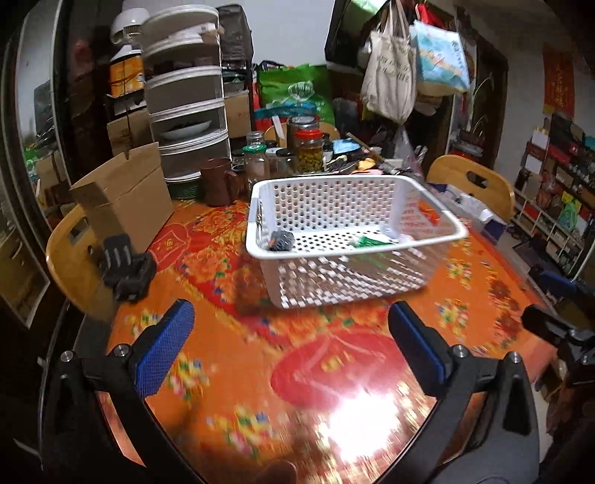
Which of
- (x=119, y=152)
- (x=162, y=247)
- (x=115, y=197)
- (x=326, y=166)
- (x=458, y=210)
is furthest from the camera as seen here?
(x=119, y=152)

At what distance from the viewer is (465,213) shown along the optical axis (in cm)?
53.6

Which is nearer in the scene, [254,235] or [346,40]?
[254,235]

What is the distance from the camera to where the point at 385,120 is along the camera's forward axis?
99.0cm

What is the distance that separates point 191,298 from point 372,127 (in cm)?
120.3

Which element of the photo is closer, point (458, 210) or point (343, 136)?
point (458, 210)

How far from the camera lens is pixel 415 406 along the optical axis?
0.189 meters

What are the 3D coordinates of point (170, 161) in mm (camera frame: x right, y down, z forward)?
(-346, -206, 562)

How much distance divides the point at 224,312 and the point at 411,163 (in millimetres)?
990

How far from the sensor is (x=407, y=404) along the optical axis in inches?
7.64

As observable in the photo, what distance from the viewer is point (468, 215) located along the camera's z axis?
529 millimetres

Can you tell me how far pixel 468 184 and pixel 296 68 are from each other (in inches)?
37.53

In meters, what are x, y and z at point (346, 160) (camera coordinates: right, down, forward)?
(0.183, -0.245, 0.719)

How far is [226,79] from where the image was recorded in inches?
31.74

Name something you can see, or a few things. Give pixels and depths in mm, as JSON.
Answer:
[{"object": "brown mug", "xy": [217, 182], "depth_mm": 551}, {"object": "white perforated plastic basket", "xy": [418, 189], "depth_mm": 372}, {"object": "orange-red floral cloth", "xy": [334, 372], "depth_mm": 245}, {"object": "cardboard box", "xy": [126, 196], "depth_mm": 365}, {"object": "stacked food cover", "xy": [186, 96], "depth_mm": 475}]

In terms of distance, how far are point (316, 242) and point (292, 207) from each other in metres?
0.080

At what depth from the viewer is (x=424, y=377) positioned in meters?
0.065

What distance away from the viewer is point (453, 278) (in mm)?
350
